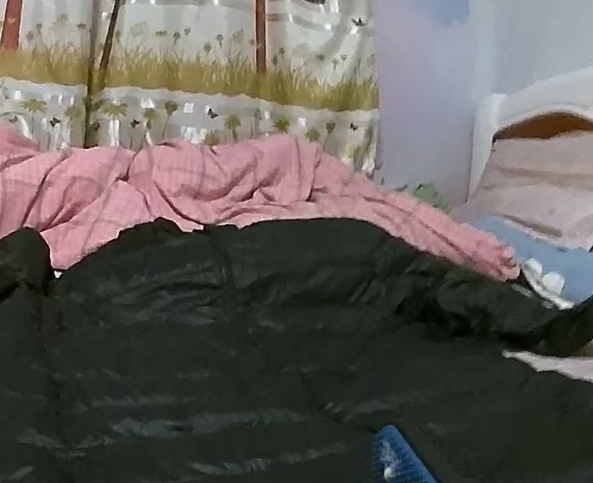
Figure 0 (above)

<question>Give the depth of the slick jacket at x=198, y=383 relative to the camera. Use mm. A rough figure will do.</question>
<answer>345</answer>
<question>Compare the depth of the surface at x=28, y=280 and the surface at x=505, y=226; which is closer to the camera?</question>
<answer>surface at x=28, y=280</answer>
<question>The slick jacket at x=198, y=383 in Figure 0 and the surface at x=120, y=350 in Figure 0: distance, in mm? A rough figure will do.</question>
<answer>80</answer>
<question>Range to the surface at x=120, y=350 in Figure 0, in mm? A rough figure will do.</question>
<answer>380</answer>
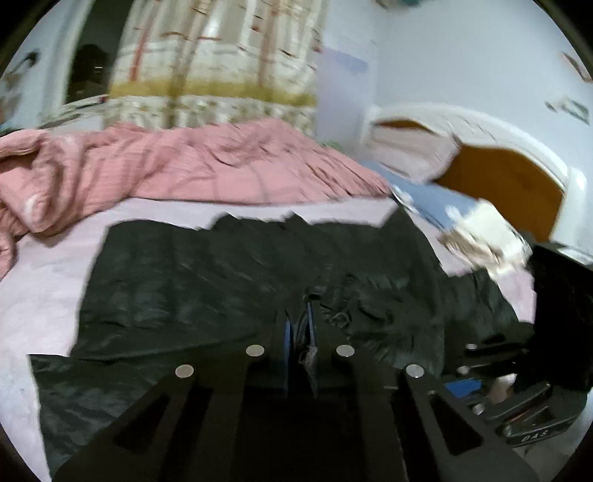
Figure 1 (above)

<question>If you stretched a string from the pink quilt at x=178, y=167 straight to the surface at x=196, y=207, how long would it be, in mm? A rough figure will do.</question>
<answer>141</answer>
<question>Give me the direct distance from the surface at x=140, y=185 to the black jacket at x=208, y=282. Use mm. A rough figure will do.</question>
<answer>442</answer>
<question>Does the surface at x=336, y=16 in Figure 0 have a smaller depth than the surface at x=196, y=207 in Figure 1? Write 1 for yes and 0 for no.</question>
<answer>0</answer>
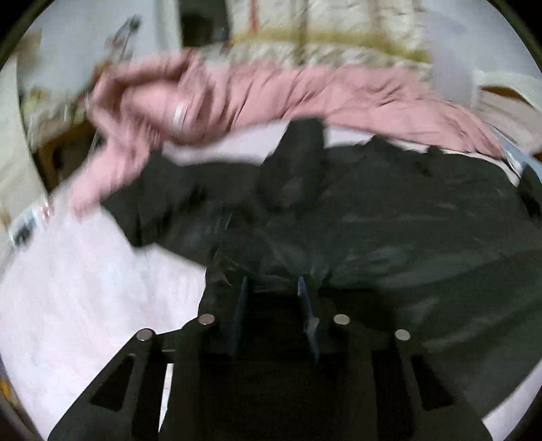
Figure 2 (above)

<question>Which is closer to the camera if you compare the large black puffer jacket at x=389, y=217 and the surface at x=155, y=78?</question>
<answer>large black puffer jacket at x=389, y=217</answer>
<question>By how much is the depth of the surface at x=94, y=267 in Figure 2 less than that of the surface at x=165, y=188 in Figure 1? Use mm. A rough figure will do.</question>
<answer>315</answer>
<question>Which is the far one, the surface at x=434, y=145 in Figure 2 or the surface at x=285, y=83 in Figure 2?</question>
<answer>surface at x=285, y=83 in Figure 2</answer>
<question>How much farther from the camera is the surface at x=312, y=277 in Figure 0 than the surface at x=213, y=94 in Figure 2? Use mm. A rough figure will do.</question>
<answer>182</answer>
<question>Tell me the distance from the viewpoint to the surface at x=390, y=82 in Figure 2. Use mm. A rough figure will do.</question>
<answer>514</answer>
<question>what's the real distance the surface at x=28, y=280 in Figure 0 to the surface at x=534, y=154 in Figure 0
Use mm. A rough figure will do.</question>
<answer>1298</answer>
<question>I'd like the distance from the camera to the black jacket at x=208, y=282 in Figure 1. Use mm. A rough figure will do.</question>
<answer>239</answer>
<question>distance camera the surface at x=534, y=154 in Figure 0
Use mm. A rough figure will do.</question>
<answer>1299</answer>
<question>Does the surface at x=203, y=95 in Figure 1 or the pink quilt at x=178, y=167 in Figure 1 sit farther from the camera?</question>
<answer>surface at x=203, y=95 in Figure 1</answer>
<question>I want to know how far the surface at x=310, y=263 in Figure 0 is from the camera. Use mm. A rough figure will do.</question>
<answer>586</answer>
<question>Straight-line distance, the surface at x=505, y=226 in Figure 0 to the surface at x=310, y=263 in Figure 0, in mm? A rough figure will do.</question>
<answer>646</answer>
